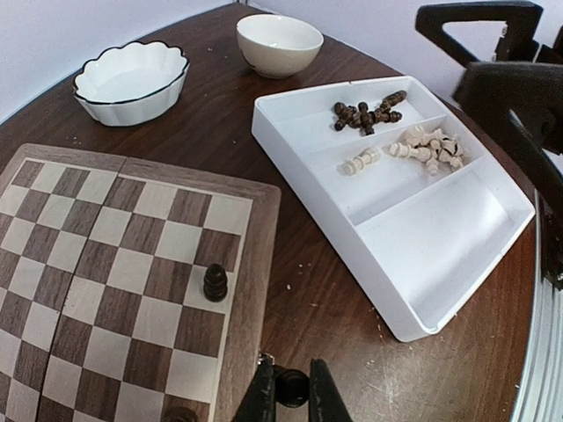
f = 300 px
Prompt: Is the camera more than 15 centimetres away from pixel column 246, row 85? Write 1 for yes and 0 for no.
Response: 1

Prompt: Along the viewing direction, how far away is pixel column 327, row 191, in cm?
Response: 23.5 centimetres

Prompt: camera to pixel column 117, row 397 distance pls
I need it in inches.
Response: 5.6 inches

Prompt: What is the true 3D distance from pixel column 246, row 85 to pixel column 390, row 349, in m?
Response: 0.345 metres

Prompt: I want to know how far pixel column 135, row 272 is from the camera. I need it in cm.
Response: 18.9 centimetres

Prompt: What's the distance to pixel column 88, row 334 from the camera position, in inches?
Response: 6.2 inches

